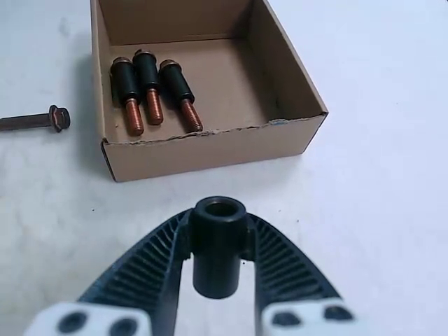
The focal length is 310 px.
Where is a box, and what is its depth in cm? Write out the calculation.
Pixel: (211, 150)
Edges: (95, 91), (308, 75)
Size in pixels = sqrt((308 - 95)**2 + (91 - 75)**2) = 214 px
Actual size ~ 15.0 cm
Distance from the camera = focal length * actual size / size in pixels = 310 * 15.0 / 214 = 21.7 cm
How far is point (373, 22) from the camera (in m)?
0.381
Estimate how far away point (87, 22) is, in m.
0.314
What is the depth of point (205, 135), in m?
0.200
